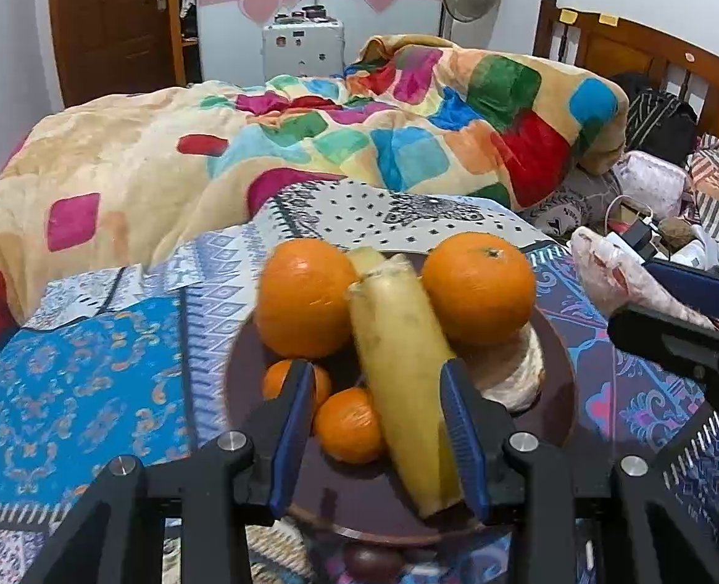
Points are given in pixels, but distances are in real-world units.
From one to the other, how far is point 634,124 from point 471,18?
1069 millimetres

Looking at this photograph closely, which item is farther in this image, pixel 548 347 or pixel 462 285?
pixel 548 347

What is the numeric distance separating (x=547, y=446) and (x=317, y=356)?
5.47 inches

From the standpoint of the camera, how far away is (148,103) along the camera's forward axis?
0.685 metres

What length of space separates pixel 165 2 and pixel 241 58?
0.840m

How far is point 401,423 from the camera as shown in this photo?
0.462 feet

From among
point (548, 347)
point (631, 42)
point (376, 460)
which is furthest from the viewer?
point (631, 42)

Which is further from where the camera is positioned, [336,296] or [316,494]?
[336,296]

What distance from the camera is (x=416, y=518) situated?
0.467ft

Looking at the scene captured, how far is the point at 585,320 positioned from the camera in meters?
0.245

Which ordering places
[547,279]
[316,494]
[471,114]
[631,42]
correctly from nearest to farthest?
[316,494] → [547,279] → [471,114] → [631,42]

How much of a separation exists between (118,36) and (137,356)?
8.371 ft

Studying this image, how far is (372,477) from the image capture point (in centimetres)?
16.7

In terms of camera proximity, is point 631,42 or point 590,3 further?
point 590,3

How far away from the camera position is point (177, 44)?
1414 millimetres

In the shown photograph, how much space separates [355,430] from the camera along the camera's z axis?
6.24 inches

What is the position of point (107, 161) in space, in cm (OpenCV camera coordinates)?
(-40.7, -20.1, 48.2)

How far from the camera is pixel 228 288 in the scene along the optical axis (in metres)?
0.275

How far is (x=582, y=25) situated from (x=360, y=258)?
61.13 inches

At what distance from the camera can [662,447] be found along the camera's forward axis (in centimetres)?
16.3

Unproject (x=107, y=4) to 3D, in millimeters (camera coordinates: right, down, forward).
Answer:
(-1611, -1738, 1432)

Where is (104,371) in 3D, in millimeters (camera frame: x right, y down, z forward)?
(-175, 56, 214)

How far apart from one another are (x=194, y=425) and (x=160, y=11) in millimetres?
2570
